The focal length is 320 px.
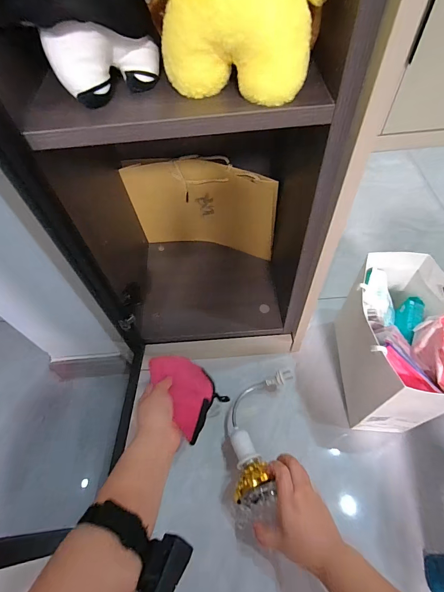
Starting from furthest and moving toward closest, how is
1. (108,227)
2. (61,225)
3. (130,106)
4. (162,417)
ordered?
(108,227) → (162,417) → (61,225) → (130,106)

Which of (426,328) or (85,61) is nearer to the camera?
(85,61)

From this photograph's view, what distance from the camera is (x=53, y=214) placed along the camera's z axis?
350mm

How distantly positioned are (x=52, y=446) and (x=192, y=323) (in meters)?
0.37

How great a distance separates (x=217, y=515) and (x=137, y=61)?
65.3cm

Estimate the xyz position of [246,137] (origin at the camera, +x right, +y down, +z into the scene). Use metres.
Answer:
(0.045, -0.301, 0.606)

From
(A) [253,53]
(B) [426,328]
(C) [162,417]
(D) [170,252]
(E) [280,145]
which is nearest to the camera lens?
(A) [253,53]

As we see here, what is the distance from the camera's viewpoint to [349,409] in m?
0.62

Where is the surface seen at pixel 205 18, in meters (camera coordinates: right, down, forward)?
(-0.013, -0.212, 0.241)

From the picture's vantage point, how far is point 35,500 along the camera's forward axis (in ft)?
2.01

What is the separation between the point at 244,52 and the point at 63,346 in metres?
0.57

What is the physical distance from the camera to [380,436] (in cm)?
60.1

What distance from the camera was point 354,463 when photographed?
22.80 inches

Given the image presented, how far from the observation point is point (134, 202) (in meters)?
0.67

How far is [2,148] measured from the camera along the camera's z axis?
0.28 meters

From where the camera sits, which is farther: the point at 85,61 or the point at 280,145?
the point at 280,145

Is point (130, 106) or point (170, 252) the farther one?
point (170, 252)

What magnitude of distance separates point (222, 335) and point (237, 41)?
525 mm

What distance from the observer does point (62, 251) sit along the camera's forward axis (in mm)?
390

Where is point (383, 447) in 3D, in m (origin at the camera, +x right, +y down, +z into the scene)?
(0.287, 0.267, 0.594)

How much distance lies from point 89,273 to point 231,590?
20.70 inches

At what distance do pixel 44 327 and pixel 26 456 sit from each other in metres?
0.26

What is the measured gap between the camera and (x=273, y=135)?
589 millimetres
